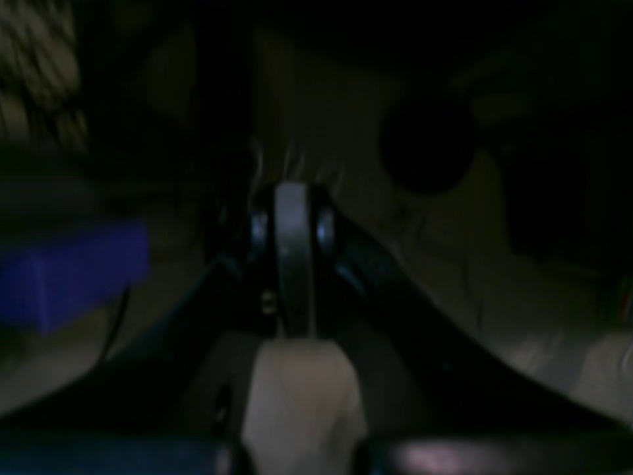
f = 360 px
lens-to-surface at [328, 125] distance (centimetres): 56.8
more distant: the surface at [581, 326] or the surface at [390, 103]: surface at [581, 326]
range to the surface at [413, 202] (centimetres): 60.8
